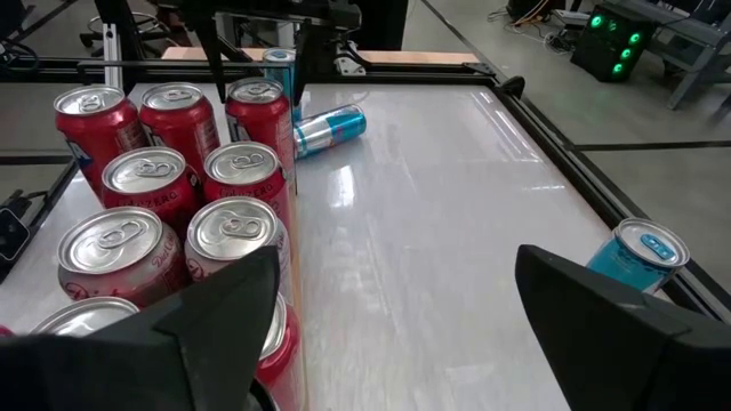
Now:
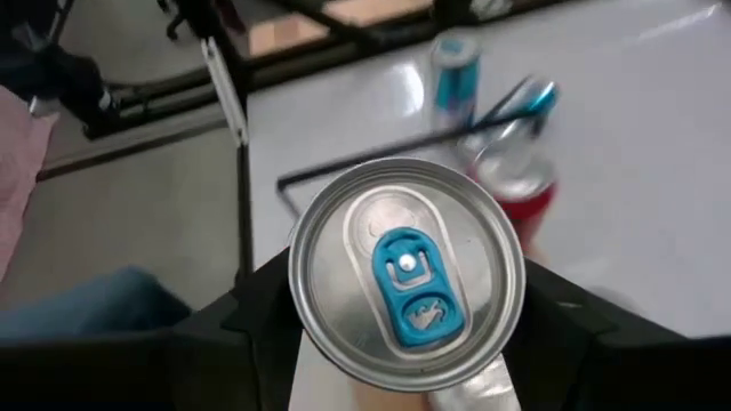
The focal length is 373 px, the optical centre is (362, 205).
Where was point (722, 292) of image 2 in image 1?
[431, 260]
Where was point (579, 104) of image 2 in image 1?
[388, 139]
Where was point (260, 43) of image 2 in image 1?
[171, 55]
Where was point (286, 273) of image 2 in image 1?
on the gripper
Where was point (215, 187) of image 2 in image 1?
hidden
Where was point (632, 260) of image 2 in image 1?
[379, 232]
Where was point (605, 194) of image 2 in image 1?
[380, 191]
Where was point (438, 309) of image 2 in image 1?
out of view
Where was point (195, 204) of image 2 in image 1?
hidden
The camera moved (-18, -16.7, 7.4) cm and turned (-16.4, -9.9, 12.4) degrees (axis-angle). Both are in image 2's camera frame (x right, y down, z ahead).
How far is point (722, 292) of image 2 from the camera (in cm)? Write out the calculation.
In image 1: (431, 260)
Lens distortion: small
Corrected for the turn = (431, 260) rotated by (16.4, 9.9, -12.4) degrees = (500, 129)
Shift in x = 500 - 722 = -222 px
Pixels from centre = 500 - 362 = 138 px
Depth = (focal length * move right - pixels from centre * move ahead) / shift = (373 * (-18) - 138 * 7.4) / (-222) = (-6714 - 1021.2) / (-222) = -7735.2 / (-222) = 34.8 cm
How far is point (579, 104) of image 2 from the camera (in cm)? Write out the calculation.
In image 1: (388, 139)
Lens distortion: small
Corrected for the turn = (388, 139) rotated by (16.4, 9.9, -12.4) degrees = (431, 4)
Shift in x = 431 - 579 = -148 px
Pixels from centre = 431 - 362 = 69 px
Depth = (focal length * move right - pixels from centre * move ahead) / shift = (373 * (-18) - 69 * 7.4) / (-148) = (-6714 - 510.6) / (-148) = -7224.6 / (-148) = 48.8 cm
